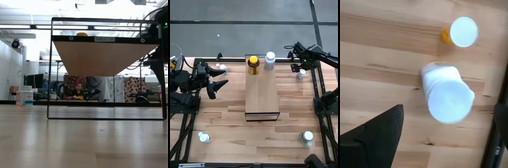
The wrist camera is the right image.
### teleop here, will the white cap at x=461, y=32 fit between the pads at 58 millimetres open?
yes

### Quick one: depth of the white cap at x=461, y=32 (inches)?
It's 5.4 inches away.

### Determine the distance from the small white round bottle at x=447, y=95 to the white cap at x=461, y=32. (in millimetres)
Around 59 millimetres.

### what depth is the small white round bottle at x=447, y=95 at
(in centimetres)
12.4 centimetres, roughly.

